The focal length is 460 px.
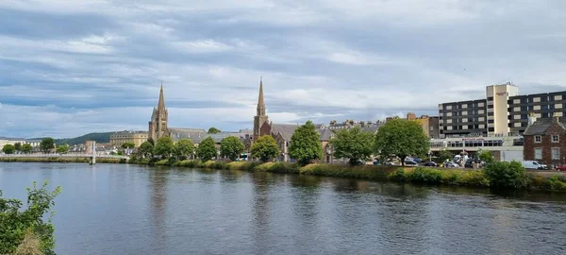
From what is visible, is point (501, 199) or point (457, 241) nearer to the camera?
point (457, 241)

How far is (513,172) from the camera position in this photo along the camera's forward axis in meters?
64.7

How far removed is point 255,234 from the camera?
36531 mm

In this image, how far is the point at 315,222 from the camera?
137ft

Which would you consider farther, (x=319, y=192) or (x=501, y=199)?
(x=319, y=192)

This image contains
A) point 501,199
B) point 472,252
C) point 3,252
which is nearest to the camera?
point 3,252

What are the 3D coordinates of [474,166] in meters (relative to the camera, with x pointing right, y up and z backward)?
(32.89, -6.74, -78.50)

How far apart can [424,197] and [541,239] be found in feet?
77.6

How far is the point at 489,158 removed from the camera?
78062mm

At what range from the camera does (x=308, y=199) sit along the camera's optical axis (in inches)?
2234

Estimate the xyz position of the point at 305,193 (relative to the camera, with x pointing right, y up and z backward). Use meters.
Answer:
(3.12, -9.23, -64.19)

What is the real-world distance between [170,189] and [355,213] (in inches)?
1366

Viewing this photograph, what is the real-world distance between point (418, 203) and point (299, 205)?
44.7ft

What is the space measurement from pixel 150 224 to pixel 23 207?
53.8 feet

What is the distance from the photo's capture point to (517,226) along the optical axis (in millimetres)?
38250

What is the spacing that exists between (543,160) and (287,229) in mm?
56062

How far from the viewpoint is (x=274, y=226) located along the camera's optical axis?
131 ft

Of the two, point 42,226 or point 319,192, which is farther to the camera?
point 319,192

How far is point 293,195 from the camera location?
61656 mm

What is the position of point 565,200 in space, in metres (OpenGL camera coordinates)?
(32.57, -8.43, -52.56)

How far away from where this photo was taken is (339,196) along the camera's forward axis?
5912cm

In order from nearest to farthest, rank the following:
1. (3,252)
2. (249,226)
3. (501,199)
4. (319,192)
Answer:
(3,252), (249,226), (501,199), (319,192)

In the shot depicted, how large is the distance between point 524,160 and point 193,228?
63.5m
